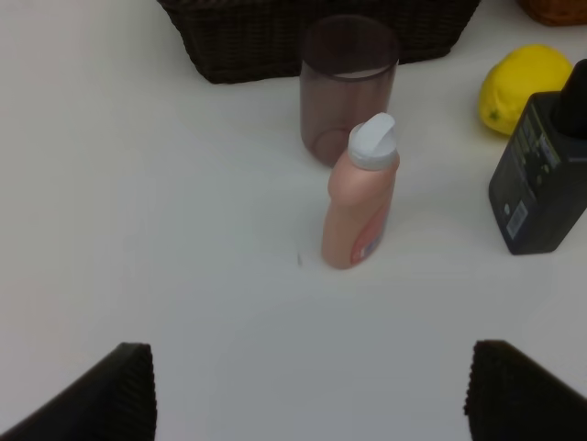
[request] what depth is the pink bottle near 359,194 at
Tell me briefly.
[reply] Estimated at 0.303 m.
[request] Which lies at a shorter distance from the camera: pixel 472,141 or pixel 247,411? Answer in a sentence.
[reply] It's pixel 247,411.
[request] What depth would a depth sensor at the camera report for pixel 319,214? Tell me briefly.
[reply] Approximately 0.380 m.
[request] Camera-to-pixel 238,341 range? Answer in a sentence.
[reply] It's 0.326 m away.
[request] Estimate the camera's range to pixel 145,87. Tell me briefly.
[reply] 0.444 m.
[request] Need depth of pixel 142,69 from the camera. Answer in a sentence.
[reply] It's about 0.456 m away.
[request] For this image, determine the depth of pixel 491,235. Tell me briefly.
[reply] Estimated at 0.374 m.
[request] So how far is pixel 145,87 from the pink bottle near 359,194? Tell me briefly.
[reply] Roughly 0.227 m.
